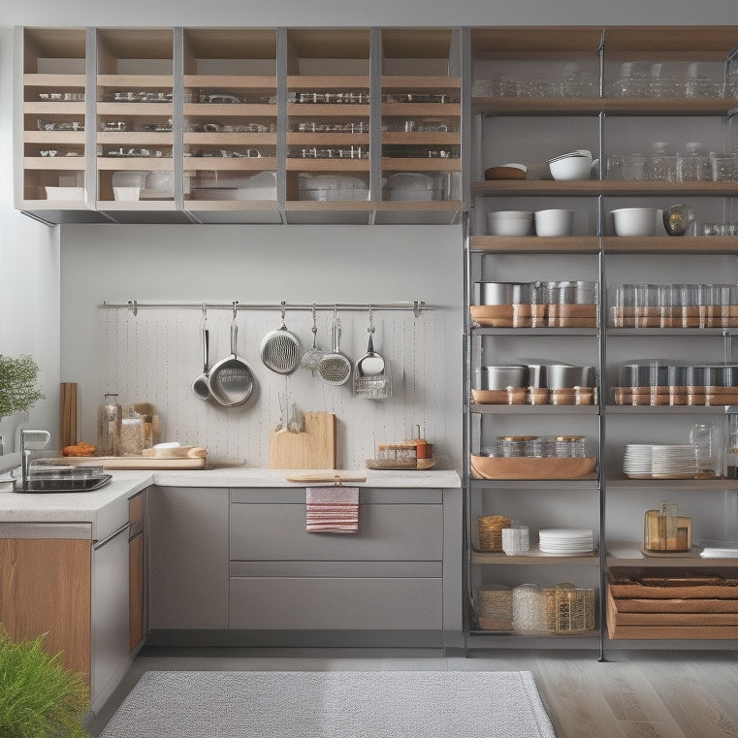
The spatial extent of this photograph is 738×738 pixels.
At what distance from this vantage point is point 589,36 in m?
4.01

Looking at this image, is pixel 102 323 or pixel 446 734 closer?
pixel 446 734

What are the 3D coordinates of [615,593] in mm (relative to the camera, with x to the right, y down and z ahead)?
(1060, 964, 3799)

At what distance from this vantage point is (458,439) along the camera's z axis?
433 centimetres

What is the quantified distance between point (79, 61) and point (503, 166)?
6.46ft

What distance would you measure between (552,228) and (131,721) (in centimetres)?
265

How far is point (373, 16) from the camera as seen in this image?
3939 mm

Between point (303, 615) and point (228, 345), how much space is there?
1361 mm

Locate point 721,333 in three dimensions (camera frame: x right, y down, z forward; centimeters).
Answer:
(160, -16, 399)

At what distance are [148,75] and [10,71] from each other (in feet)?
1.98

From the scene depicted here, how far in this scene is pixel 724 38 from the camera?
4.01m

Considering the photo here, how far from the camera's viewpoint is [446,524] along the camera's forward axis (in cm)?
385

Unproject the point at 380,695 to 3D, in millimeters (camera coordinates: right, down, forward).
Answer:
(45, 1252, 3383)

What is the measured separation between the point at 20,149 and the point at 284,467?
1857 millimetres

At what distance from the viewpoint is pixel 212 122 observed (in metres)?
3.91

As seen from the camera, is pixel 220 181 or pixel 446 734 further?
pixel 220 181

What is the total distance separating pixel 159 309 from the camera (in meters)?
4.36

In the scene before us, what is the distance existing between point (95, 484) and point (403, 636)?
1.48 metres

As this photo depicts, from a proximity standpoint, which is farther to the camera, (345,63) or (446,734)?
(345,63)

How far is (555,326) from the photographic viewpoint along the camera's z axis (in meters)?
3.92

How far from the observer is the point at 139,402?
4.36 m
